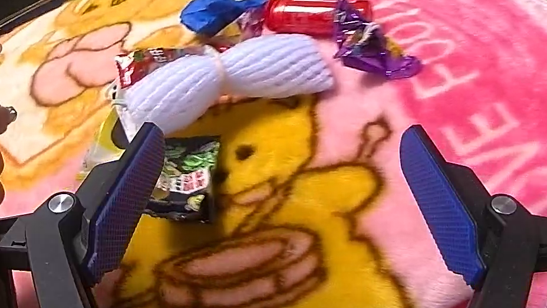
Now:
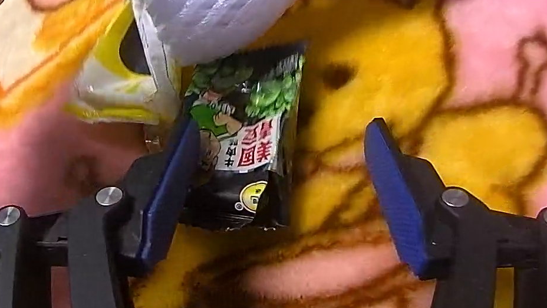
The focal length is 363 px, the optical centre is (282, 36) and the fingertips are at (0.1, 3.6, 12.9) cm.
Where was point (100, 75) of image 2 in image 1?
[99, 152]
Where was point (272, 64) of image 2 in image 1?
[198, 146]
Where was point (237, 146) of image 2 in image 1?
[181, 181]
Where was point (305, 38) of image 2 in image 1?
[226, 129]
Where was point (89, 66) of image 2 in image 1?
[92, 147]
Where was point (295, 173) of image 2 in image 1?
[217, 207]
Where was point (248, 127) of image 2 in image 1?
[186, 174]
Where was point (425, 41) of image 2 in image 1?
[300, 128]
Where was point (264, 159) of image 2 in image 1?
[200, 186]
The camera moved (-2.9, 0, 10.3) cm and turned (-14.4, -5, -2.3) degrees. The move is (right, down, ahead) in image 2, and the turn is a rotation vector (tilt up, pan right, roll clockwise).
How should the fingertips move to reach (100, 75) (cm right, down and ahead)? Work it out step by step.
In image 1: (99, 152)
Lens distortion: too large to triangulate
Depth ≈ 14.9 cm
Right of the camera ≈ -8.2 cm
Down from the camera ≈ 1.7 cm
From the fingertips = (right, down, depth) − fingertips = (-8.2, 1.7, 14.9) − (0.1, 3.6, 12.9) = (-8.3, -1.9, 2.0) cm
Would closing now pinch that exact spot? no
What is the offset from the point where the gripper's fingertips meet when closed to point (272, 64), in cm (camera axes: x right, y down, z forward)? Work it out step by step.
In image 1: (198, 146)
Lens distortion: too large to triangulate
Depth ≈ 14.3 cm
Right of the camera = (x − centre x) × depth ÷ focal length = (272 − 282) × 14.3 ÷ 363 = -0.4 cm
Down from the camera = (y − centre y) × depth ÷ focal length = (64 − 36) × 14.3 ÷ 363 = 1.1 cm
From the fingertips = (right, down, depth) − fingertips = (-0.4, 1.1, 14.3) − (0.1, 3.6, 12.9) = (-0.5, -2.5, 1.4) cm
Would closing now pinch that exact spot? no
